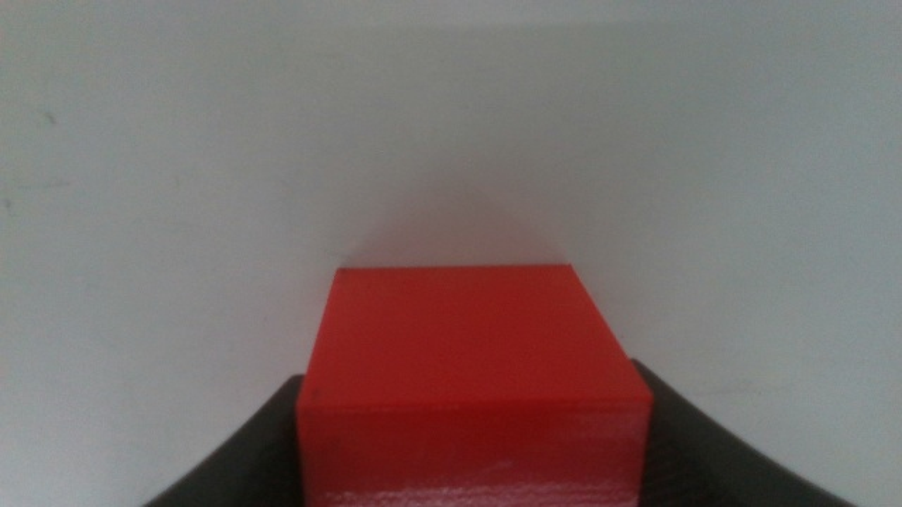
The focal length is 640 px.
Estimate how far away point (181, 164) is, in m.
0.120
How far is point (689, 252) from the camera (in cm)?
13.5
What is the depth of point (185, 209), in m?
0.123
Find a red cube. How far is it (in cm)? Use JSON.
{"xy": [474, 402], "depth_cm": 8.7}
